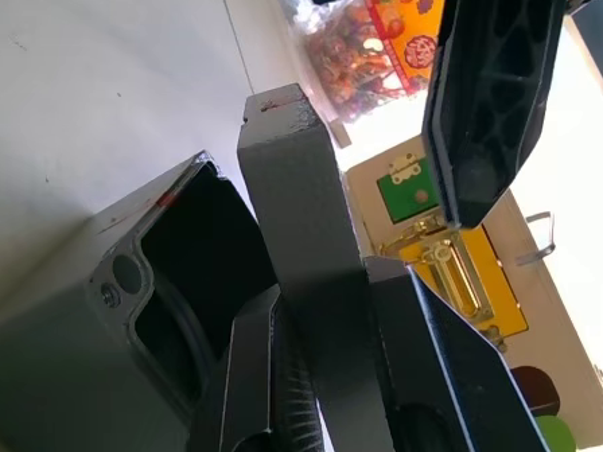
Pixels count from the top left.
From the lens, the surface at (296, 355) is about 8.6 cm away.
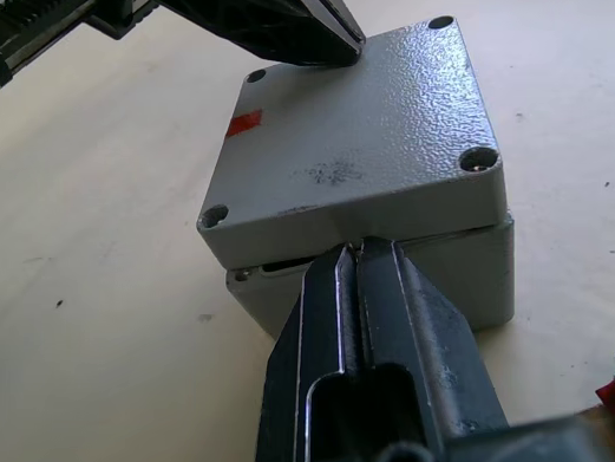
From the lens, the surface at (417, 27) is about 14.1 cm away.
